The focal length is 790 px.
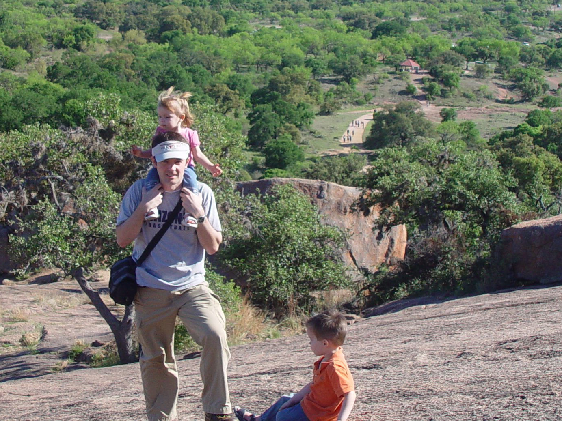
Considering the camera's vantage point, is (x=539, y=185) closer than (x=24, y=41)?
Yes

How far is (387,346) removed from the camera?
6.88 metres

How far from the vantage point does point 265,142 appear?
45791 millimetres

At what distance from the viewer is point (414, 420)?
4.35 metres

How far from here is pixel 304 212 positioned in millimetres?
13692

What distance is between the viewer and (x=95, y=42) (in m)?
72.0

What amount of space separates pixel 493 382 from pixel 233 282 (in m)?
8.17

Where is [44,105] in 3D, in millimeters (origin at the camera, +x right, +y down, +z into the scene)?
(-11859, -5265, 38998)

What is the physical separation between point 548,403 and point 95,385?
177 inches

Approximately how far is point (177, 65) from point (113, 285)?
59.8 m

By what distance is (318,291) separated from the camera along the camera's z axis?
45.0ft

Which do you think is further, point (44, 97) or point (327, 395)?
point (44, 97)

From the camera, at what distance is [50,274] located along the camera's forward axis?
55.9 ft

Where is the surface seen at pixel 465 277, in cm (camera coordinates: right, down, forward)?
(283, 101, 1230)

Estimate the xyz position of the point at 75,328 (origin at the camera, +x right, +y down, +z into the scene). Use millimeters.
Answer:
(-3434, 1960, 13361)

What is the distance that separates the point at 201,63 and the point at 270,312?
2203 inches

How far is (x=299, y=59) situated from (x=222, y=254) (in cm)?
6158

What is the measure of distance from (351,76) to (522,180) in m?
41.4

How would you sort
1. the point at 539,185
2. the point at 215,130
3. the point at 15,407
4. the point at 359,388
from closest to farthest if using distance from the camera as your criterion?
the point at 359,388
the point at 15,407
the point at 215,130
the point at 539,185

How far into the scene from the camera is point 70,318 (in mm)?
14094

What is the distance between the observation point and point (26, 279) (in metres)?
17.2

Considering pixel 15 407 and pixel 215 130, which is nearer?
pixel 15 407

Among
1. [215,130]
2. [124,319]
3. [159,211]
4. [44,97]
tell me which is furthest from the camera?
[44,97]
